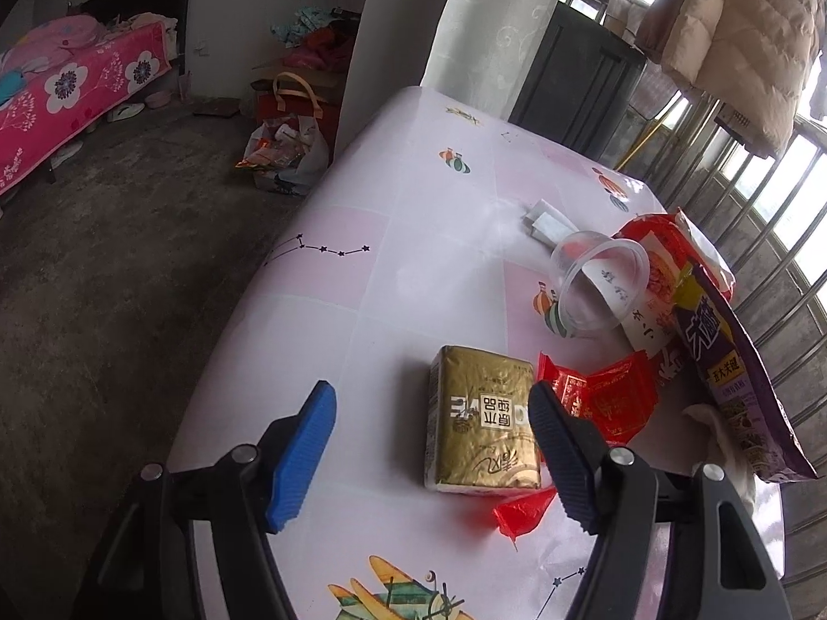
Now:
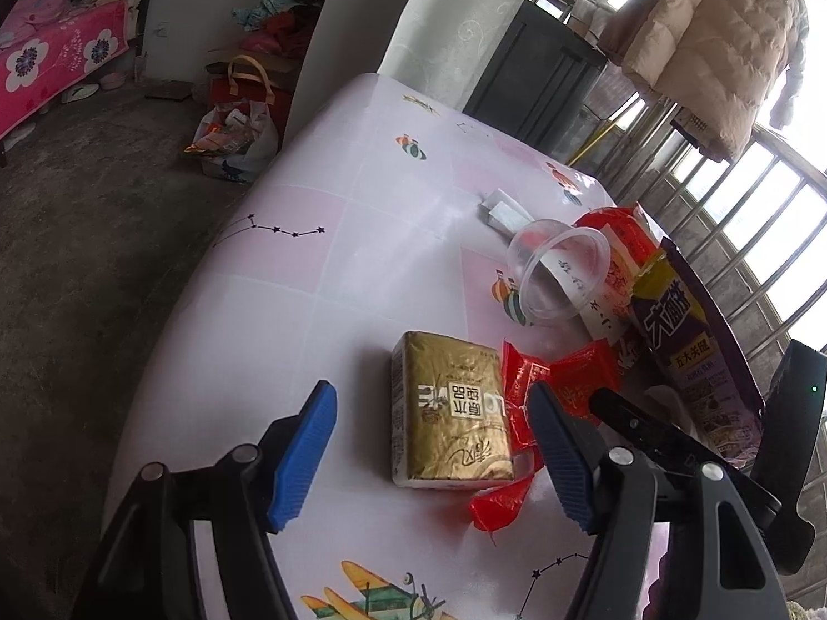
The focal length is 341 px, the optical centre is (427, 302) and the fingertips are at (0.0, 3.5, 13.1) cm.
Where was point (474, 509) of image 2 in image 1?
[498, 515]
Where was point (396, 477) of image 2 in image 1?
[426, 482]
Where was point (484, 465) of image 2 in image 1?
[510, 474]
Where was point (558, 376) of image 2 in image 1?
[595, 388]
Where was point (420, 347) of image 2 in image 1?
[455, 361]
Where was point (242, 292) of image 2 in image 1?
[290, 310]
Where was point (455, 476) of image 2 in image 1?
[480, 483]
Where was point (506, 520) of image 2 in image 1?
[528, 527]
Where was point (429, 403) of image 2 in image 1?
[460, 414]
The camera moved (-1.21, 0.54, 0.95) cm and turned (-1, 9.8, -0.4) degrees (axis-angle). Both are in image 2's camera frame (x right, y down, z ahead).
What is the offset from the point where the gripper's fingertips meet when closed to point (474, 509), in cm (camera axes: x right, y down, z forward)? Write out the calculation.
Same point in image 1: (498, 515)
Lens distortion: too large to triangulate
Depth ~ 13.0 cm
Right of the camera ~ 2.1 cm
Down from the camera ~ 9.2 cm
Offset = (right, down, depth) - fingertips = (2.1, 9.2, 13.0) - (0.0, 3.5, 13.1) = (2.1, 5.7, -0.1) cm
Between the fingers? no
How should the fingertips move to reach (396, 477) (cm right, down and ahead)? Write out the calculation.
Same point in image 1: (426, 482)
Lens distortion: too large to triangulate
Depth ~ 13.1 cm
Right of the camera ~ -1.3 cm
Down from the camera ~ 7.5 cm
Offset = (right, down, depth) - fingertips = (-1.3, 7.5, 13.1) - (0.0, 3.5, 13.1) = (-1.3, 4.0, 0.0) cm
Between the fingers? no
